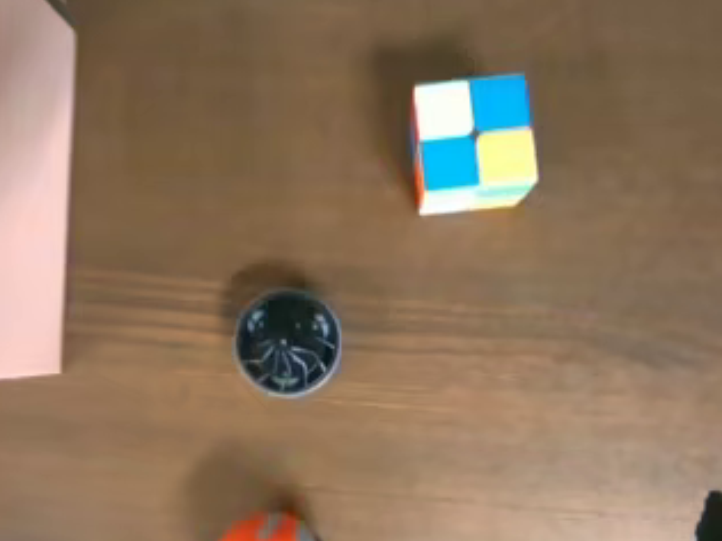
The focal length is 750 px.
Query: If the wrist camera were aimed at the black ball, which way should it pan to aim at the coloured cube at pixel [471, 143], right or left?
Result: right
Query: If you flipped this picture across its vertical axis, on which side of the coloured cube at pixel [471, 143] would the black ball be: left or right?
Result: right
